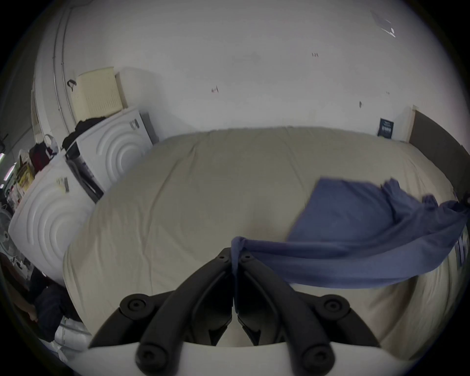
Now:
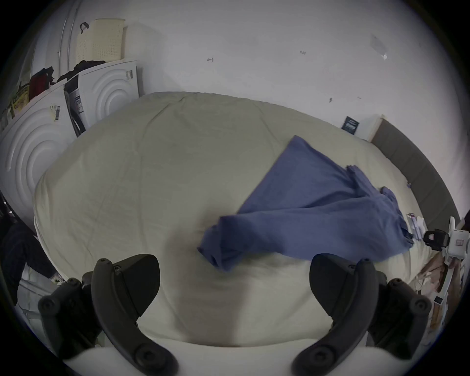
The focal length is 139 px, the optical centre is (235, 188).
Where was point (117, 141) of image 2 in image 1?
[125, 227]
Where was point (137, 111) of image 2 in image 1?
[146, 174]
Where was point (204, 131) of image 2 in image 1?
[217, 211]
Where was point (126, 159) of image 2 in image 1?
[134, 261]
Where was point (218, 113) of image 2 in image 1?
[236, 167]
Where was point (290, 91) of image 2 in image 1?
[313, 105]
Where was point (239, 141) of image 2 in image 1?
[266, 225]
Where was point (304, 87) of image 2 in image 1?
[327, 96]
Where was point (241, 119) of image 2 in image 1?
[266, 172]
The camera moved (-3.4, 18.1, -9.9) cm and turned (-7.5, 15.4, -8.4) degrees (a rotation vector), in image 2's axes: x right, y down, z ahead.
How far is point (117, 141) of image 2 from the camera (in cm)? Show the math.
Match in image 1: (125, 227)
Lens distortion: too large to triangulate
Depth: about 33.7 cm
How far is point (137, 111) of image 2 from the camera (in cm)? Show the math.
Match in image 1: (146, 174)
Lens distortion: too large to triangulate
Depth: about 50.7 cm
